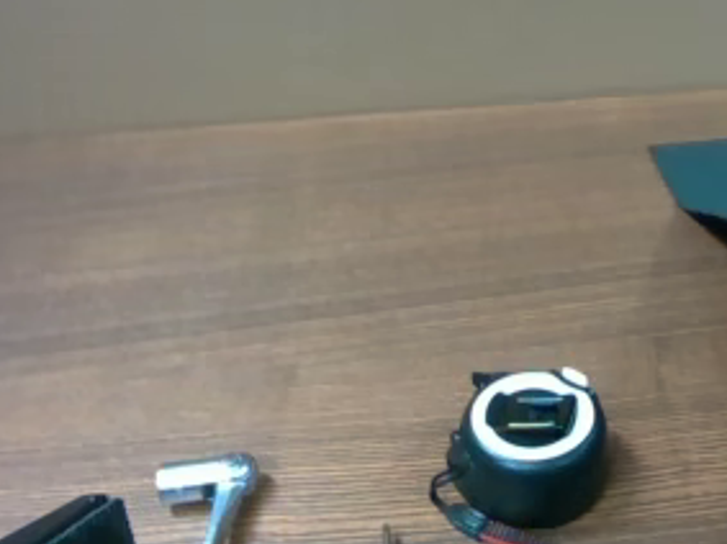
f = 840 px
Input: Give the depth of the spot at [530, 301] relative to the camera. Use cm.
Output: 40.5 cm
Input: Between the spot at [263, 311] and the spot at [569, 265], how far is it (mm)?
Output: 156 mm
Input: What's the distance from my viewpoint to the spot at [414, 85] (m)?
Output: 0.609 m
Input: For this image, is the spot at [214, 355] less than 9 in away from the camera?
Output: no
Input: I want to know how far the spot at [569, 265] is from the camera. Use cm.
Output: 42.5 cm
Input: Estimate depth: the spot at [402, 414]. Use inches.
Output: 14.0 in
